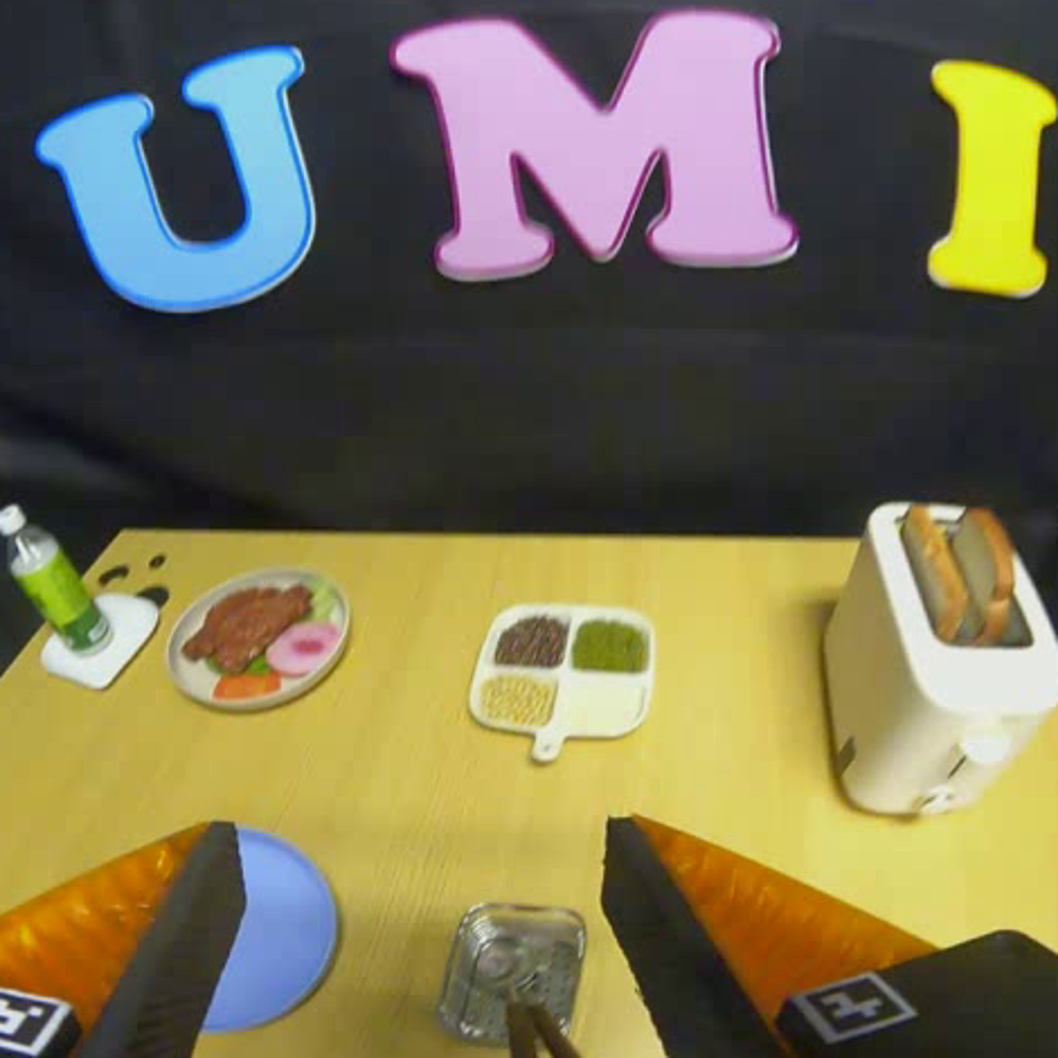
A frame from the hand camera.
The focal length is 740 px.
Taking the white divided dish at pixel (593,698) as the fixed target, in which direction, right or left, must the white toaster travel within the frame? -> Left
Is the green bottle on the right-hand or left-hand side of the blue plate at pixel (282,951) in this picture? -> Left
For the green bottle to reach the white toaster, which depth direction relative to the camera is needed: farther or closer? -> Closer
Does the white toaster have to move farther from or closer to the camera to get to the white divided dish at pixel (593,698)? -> Farther
